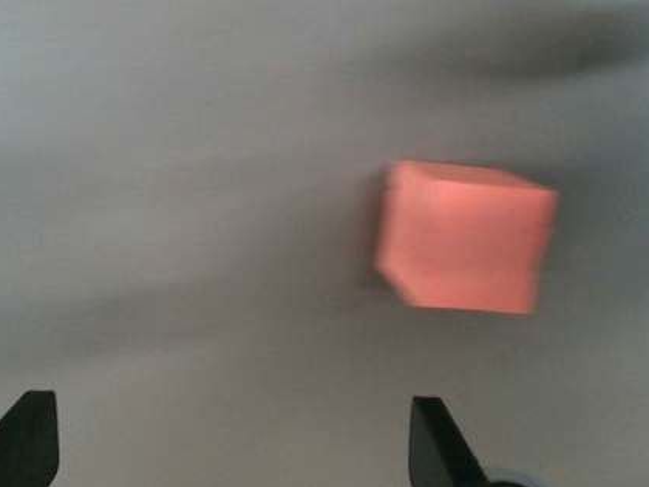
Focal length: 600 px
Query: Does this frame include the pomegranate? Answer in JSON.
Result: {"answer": false}
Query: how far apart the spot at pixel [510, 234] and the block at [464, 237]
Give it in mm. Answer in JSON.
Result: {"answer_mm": 22}
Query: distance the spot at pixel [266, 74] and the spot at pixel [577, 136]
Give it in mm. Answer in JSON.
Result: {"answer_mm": 176}
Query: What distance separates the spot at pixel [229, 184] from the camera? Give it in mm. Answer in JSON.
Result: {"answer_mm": 319}
